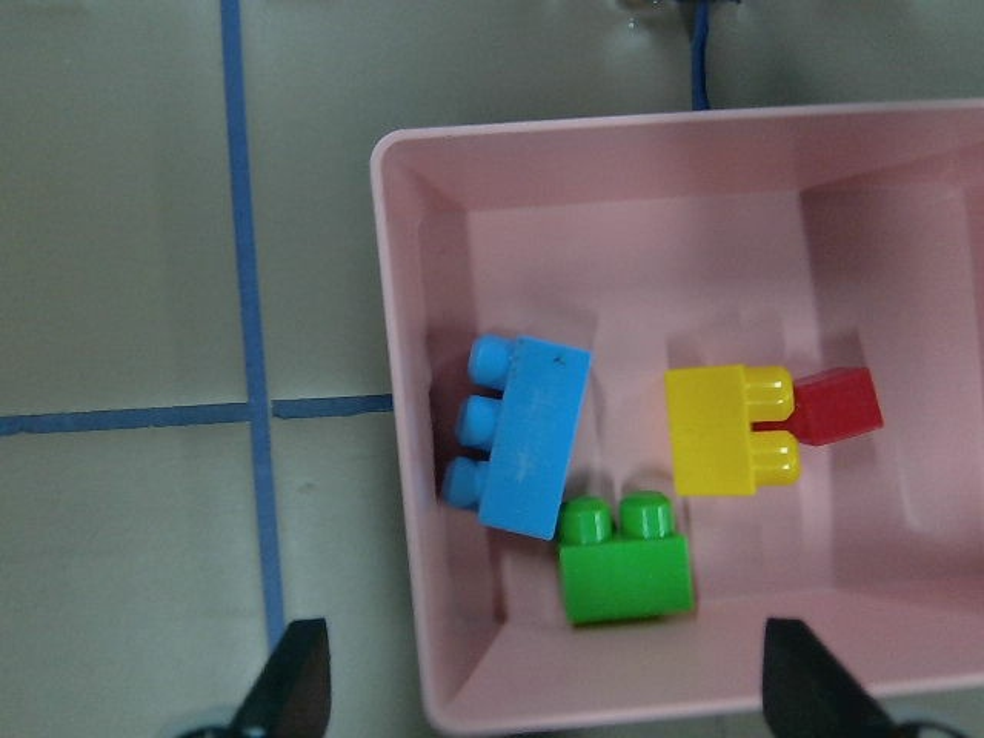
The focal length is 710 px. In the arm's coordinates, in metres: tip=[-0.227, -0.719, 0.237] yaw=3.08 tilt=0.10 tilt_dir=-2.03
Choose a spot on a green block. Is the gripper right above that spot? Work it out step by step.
Green block: pixel (626, 575)
Going straight down, the gripper lands at: (508, 486)
Gap right in the image ≈ 0.058 m
Gap up in the image ≈ -0.047 m
Image right, in the arm's axes = (cos(yaw), sin(yaw)) = (cos(3.08), sin(3.08)) = (-0.998, 0.062)
Image up, in the arm's axes = (-sin(yaw), cos(yaw)) = (-0.062, -0.998)
Move = gap right * image right + gap up * image up = 0.058 * (-0.998, 0.062) + (-0.047) * (-0.062, -0.998) = (-0.055, 0.051) m
Target = tip + move = (-0.227, -0.719) + (-0.055, 0.051) = (-0.282, -0.668) m
Distance to move = sqrt((-0.055)^2 + 0.051^2) = 0.075 m
Lined up (within 0.02 m)? 0.075 >= 0.02, so no
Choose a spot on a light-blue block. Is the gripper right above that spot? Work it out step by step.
Light-blue block: pixel (528, 429)
Going straight down, the gripper lands at: (508, 486)
Gap right in the image ≈ 0.010 m
Gap up in the image ≈ 0.027 m
Image right, in the arm's axes = (cos(yaw), sin(yaw)) = (cos(3.08), sin(3.08)) = (-0.998, 0.062)
Image up, in the arm's axes = (-sin(yaw), cos(yaw)) = (-0.062, -0.998)
Move = gap right * image right + gap up * image up = 0.010 * (-0.998, 0.062) + 0.027 * (-0.062, -0.998) = (-0.012, -0.026) m
Target = tip + move = (-0.227, -0.719) + (-0.012, -0.026) = (-0.239, -0.745) m
Distance to move = sqrt((-0.012)^2 + (-0.026)^2) = 0.029 m
Lined up (within 0.02 m)? 0.029 >= 0.02, so no
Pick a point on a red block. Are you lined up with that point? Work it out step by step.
Red block: pixel (838, 408)
Going straight down, the gripper lands at: (508, 486)
Gap right in the image ≈ 0.164 m
Gap up in the image ≈ 0.034 m
Image right, in the arm's axes = (cos(yaw), sin(yaw)) = (cos(3.08), sin(3.08)) = (-0.998, 0.062)
Image up, in the arm's axes = (-sin(yaw), cos(yaw)) = (-0.062, -0.998)
Move = gap right * image right + gap up * image up = 0.164 * (-0.998, 0.062) + 0.034 * (-0.062, -0.998) = (-0.166, -0.024) m
Target = tip + move = (-0.227, -0.719) + (-0.166, -0.024) = (-0.393, -0.743) m
Distance to move = sqrt((-0.166)^2 + (-0.024)^2) = 0.168 m
Lined up (within 0.02 m)? 0.168 >= 0.02, so no
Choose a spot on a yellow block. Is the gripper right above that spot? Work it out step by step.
Yellow block: pixel (723, 457)
Going straight down, the gripper lands at: (508, 486)
Gap right in the image ≈ 0.104 m
Gap up in the image ≈ 0.011 m
Image right, in the arm's axes = (cos(yaw), sin(yaw)) = (cos(3.08), sin(3.08)) = (-0.998, 0.062)
Image up, in the arm's axes = (-sin(yaw), cos(yaw)) = (-0.062, -0.998)
Move = gap right * image right + gap up * image up = 0.104 * (-0.998, 0.062) + 0.011 * (-0.062, -0.998) = (-0.104, -0.005) m
Target = tip + move = (-0.227, -0.719) + (-0.104, -0.005) = (-0.331, -0.724) m
Distance to move = sqrt((-0.104)^2 + (-0.005)^2) = 0.104 m
Lined up (within 0.02 m)? 0.104 >= 0.02, so no
